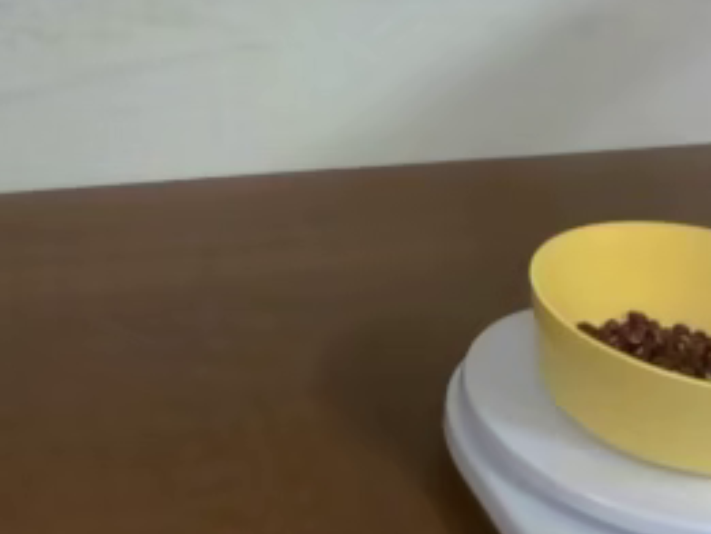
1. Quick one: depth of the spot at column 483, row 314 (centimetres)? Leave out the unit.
49.3
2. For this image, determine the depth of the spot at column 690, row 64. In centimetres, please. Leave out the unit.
71.9
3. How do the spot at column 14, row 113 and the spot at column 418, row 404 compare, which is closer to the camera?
spot at column 418, row 404
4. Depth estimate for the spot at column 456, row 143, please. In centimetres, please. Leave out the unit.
68.5
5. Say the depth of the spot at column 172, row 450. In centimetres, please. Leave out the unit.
36.7
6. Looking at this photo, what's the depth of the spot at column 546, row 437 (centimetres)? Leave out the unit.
34.2
